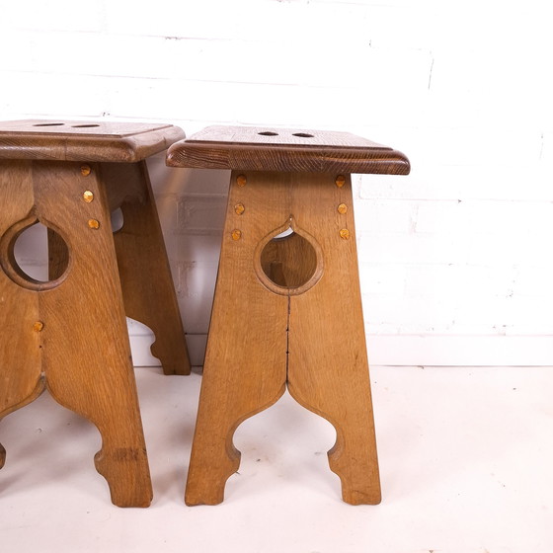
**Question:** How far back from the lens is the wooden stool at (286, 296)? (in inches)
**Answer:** 39.3 inches

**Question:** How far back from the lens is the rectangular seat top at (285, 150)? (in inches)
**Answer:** 36.0 inches

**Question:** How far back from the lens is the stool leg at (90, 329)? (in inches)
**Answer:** 39.2 inches

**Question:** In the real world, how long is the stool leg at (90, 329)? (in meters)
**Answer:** 0.424 meters

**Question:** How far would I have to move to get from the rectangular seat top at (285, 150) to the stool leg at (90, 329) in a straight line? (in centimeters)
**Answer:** 32.7 centimeters

